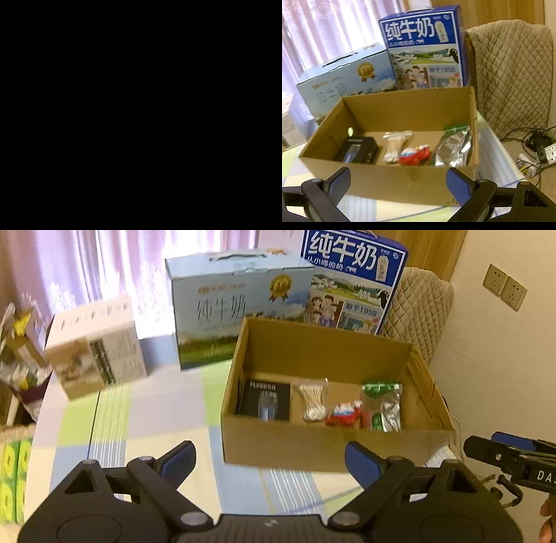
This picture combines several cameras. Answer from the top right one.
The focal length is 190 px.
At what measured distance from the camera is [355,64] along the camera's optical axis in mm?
499

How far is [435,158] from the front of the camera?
0.377m

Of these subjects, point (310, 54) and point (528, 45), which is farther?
point (310, 54)

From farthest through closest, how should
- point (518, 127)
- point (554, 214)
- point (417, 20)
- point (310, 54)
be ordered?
point (310, 54)
point (518, 127)
point (417, 20)
point (554, 214)

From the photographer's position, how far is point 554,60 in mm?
686

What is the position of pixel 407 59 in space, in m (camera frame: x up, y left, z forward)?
(0.154, 0.031, 0.570)

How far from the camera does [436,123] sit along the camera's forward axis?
494mm

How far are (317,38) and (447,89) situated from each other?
1.250 m

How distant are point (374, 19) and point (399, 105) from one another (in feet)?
3.501

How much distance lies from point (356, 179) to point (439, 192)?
0.497 ft

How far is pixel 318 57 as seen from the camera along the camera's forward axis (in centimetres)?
132.9

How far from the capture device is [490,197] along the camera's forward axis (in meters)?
0.076

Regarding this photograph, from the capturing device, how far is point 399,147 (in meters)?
0.465

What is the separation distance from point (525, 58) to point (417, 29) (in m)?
0.455

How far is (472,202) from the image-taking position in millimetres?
72

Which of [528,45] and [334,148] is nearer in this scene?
[334,148]

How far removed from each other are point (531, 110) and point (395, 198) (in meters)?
0.727

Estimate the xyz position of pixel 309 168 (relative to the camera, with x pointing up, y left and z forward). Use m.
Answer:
(-0.118, 0.225, 0.344)

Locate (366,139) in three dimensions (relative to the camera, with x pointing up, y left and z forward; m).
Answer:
(-0.071, 0.130, 0.465)

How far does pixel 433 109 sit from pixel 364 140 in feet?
0.611

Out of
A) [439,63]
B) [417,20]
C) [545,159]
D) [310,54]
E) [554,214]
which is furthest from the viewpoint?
[310,54]

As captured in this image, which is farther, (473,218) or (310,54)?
(310,54)

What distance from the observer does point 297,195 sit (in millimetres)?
72
